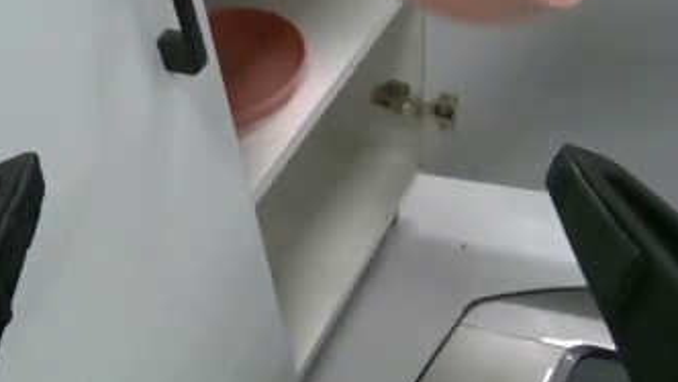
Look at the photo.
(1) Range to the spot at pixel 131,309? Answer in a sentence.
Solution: The z-distance from the camera to the spot at pixel 131,309 is 344 mm.
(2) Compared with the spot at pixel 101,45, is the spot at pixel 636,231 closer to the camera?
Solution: yes
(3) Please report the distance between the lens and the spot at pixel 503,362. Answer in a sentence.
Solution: Relative to the camera, the spot at pixel 503,362 sits at a depth of 589 mm.
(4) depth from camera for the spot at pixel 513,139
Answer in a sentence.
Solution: The depth of the spot at pixel 513,139 is 832 mm.
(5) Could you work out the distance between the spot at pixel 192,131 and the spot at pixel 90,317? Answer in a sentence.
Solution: Taking depth into account, the spot at pixel 192,131 and the spot at pixel 90,317 are 116 mm apart.
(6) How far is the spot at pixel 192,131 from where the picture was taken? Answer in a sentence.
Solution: The range from the camera to the spot at pixel 192,131 is 367 mm.
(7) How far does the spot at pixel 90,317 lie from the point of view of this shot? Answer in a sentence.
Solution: From where the picture was taken, the spot at pixel 90,317 is about 314 mm away.
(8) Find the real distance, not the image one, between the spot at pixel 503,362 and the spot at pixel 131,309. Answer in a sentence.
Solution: The distance separating the spot at pixel 503,362 and the spot at pixel 131,309 is roughly 360 mm.
